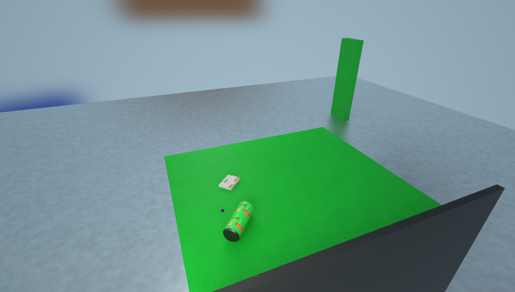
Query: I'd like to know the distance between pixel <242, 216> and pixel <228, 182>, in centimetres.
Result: About 23.8 cm.
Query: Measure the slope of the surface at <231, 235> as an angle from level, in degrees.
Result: About 90 deg.
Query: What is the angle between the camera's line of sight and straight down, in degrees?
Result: About 61 deg.
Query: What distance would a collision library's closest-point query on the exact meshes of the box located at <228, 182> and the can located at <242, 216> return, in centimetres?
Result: About 12.0 cm.
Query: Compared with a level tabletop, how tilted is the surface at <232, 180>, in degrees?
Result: About 1 deg.
